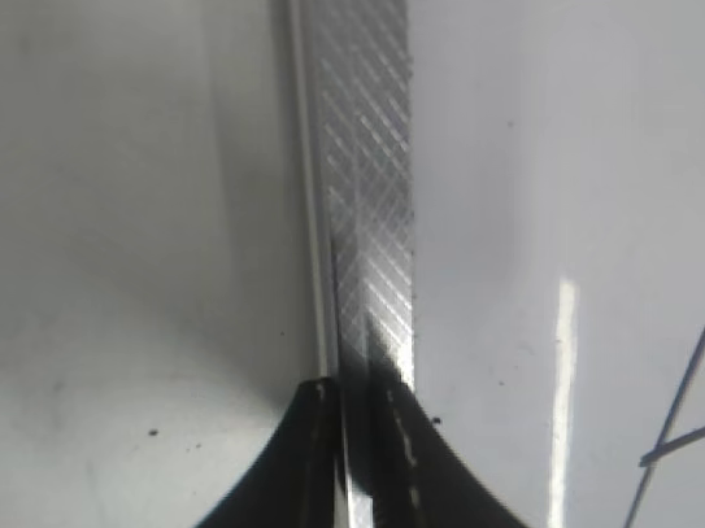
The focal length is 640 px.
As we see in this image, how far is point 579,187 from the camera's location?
4.71 inches

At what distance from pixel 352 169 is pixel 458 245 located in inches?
1.03

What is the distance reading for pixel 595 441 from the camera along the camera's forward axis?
0.141 meters

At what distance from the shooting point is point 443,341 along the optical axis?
12.2cm

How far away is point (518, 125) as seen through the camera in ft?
0.367

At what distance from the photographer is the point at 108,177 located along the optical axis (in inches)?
3.90

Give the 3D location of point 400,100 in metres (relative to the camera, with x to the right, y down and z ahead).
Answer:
(0.008, -0.026, 0.103)

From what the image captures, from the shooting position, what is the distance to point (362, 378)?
11.4 cm

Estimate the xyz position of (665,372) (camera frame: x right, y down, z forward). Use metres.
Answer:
(0.067, 0.023, 0.141)

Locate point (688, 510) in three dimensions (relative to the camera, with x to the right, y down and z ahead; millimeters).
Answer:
(80, 59, 157)

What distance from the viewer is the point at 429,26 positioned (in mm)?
102

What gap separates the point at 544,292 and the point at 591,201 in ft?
0.062

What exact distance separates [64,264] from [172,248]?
0.017 meters

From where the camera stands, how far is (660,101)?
0.118 metres

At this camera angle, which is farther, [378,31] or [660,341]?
[660,341]

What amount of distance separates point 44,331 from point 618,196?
0.345 feet

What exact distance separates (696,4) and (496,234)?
2.04 inches

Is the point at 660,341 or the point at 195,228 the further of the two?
the point at 660,341

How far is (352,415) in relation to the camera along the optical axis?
0.116 meters

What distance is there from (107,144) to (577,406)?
10.5cm
